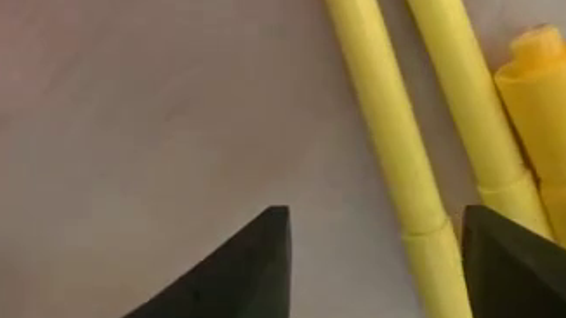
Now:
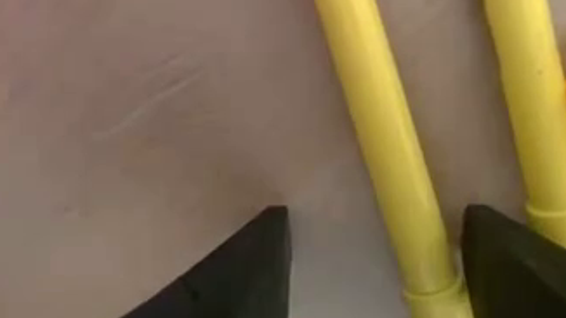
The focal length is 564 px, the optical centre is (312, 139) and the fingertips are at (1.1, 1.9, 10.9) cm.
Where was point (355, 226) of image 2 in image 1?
[354, 182]
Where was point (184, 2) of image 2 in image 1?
out of view
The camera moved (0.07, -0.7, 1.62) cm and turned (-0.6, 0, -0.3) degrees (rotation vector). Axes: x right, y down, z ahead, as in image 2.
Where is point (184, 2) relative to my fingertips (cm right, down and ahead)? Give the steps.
Match in image 1: out of view, so can't triangulate
Depth by eye ~ 9.5 cm
Right of the camera = (x - centre x) * depth / focal length = (184 - 312) * 9.5 / 564 = -2.2 cm
Down from the camera = (y - centre y) * depth / focal length = (2 - 139) * 9.5 / 564 = -2.3 cm
From the fingertips = (right, down, depth) - fingertips = (-2.2, -2.3, 9.5) - (1.1, 1.9, 10.9) = (-3.3, -4.2, -1.4) cm
Between the fingers? no
